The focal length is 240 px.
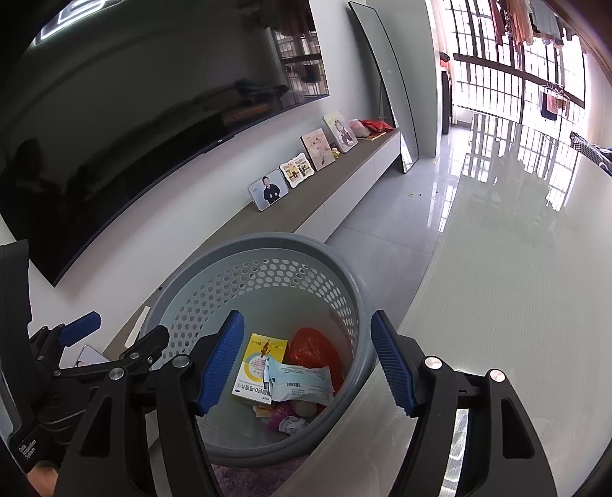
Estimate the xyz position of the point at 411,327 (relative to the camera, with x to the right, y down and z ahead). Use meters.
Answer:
(0.074, 0.047, 0.150)

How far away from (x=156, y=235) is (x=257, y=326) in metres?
0.579

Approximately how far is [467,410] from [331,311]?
220 mm

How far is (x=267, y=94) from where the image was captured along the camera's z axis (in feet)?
2.437

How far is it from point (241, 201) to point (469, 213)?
89.1 cm

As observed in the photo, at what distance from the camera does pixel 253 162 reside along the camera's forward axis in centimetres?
92.8

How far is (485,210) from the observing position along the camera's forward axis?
0.698 feet

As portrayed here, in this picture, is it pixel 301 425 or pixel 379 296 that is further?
pixel 379 296

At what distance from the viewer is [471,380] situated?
65mm

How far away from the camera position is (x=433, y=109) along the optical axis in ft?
4.892

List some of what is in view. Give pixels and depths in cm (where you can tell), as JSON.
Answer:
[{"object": "glossy white table", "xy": [516, 287]}, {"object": "pale blue wrapper", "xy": [302, 382], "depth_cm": 30.5}]

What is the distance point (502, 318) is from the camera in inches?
5.15

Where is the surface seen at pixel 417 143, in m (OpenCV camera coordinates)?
(1.021, -1.074, 1.795)

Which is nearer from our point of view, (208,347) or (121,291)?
(208,347)

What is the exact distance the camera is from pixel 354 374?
152mm

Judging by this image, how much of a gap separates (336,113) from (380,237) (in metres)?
0.768

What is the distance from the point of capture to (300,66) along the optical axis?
0.793 meters

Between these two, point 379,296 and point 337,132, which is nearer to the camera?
point 379,296
